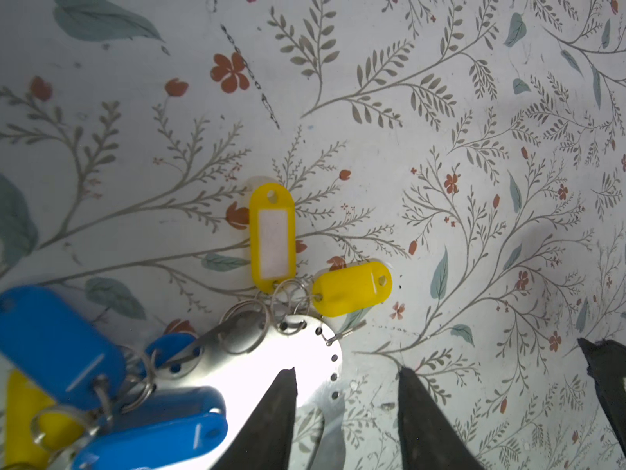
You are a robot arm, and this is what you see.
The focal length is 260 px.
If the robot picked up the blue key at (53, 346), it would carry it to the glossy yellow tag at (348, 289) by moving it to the right in the frame.
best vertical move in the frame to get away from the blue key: down
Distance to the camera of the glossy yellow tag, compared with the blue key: farther.
